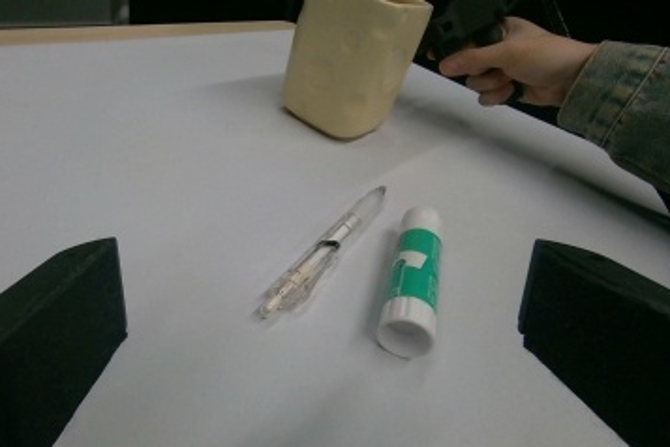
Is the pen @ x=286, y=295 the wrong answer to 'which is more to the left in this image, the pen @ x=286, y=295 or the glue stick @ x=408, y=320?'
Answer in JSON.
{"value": "no"}

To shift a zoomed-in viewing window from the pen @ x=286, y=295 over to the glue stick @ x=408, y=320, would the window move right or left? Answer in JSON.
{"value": "right"}

